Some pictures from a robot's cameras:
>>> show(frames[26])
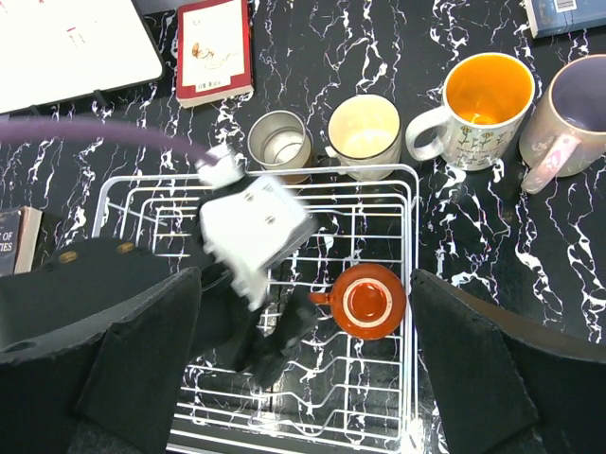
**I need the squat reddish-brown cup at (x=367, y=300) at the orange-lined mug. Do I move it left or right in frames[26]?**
right

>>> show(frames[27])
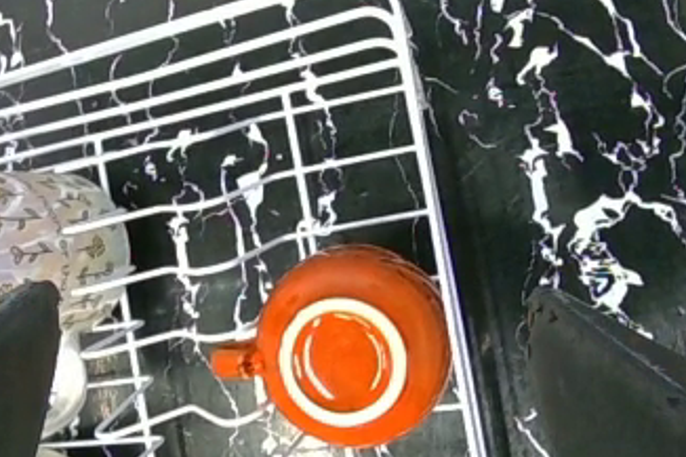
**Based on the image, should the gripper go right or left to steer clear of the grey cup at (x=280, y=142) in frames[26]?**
right

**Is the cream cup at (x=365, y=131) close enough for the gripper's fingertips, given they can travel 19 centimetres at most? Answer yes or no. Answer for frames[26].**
No

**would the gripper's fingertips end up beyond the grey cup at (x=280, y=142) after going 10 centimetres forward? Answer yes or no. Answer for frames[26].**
No

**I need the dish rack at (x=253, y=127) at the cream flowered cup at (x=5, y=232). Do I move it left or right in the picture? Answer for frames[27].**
left

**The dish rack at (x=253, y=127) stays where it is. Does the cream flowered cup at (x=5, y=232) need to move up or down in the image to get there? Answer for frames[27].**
up

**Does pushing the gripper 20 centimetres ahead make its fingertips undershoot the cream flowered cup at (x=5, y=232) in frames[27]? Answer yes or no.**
No

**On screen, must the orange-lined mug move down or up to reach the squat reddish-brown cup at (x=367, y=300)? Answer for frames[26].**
down

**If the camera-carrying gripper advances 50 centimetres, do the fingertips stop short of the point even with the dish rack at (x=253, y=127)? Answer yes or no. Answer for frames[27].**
No

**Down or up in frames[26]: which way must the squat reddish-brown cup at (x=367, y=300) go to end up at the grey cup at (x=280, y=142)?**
up

